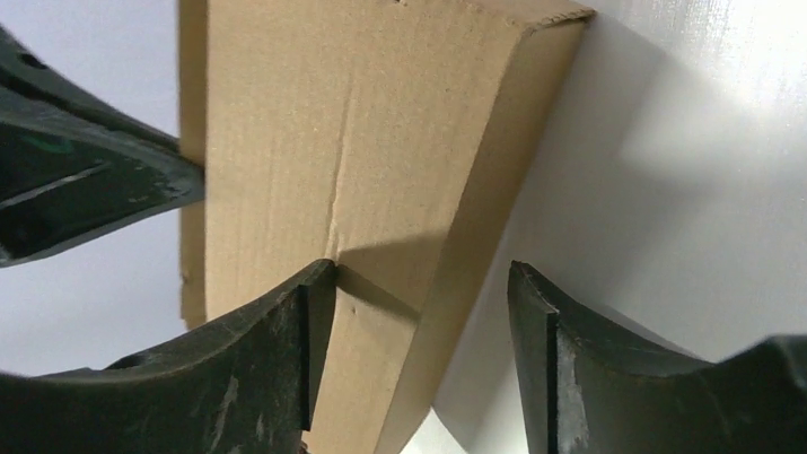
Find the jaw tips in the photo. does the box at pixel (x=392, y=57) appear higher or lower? higher
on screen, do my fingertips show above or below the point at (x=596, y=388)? above
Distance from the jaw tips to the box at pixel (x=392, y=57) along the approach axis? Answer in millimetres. 18 millimetres
